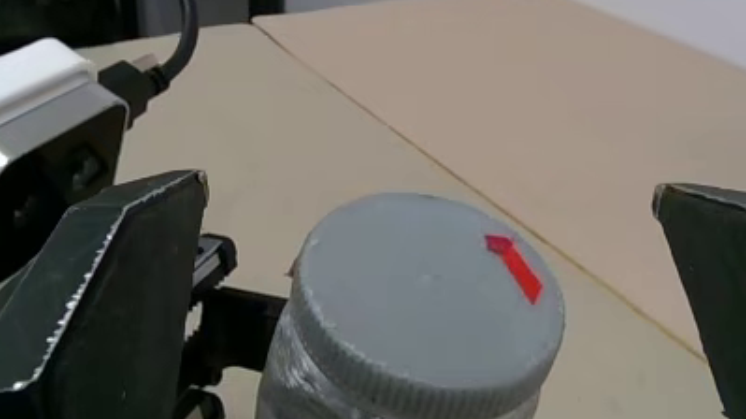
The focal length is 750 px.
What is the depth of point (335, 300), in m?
0.136
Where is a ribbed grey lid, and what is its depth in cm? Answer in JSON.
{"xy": [417, 320], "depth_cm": 13.3}
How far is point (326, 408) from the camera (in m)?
0.133
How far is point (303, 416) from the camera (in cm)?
13.8
